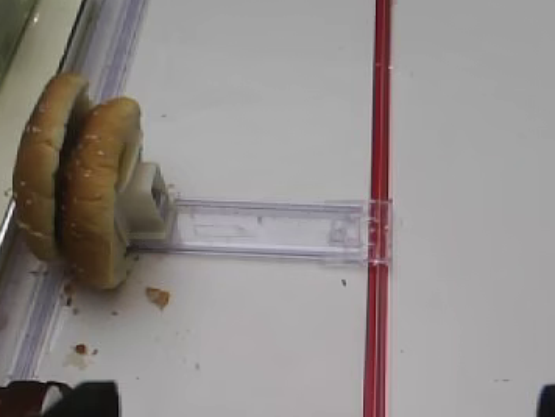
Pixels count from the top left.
For this image, determine the depth of the red strip at (376, 272). (Unit: cm) No need to be exact. Answer: 39 cm
What's the distance to the surface at (295, 339) from the camera position, in cm? No need to be exact. Answer: 37 cm
How much distance separates the camera from the surface at (479, 99), in cm? No need to be exact. Answer: 45 cm
Checking: how far is the sesame buns at (80, 192) from the red strip at (376, 272), in cm? No need to be exact. Answer: 15 cm
Find the real distance, not the image one, between the surface at (479, 99) and the surface at (295, 339). (Unit: cm) No need to be exact. Answer: 19 cm
Tell me the distance from the viewpoint to the sesame buns at (80, 192). (Unit: cm) No need to be exact. Answer: 33 cm
Compute the norm of the vector from the surface at (203, 174) to the surface at (133, 381). (Unit: cm) No need to be exact. Answer: 13 cm
